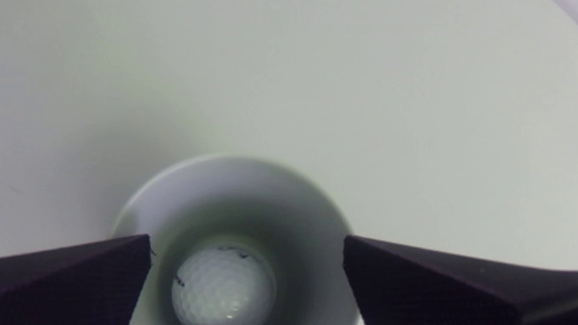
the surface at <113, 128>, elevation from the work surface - 0.0 cm
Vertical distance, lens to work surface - 21.7 cm
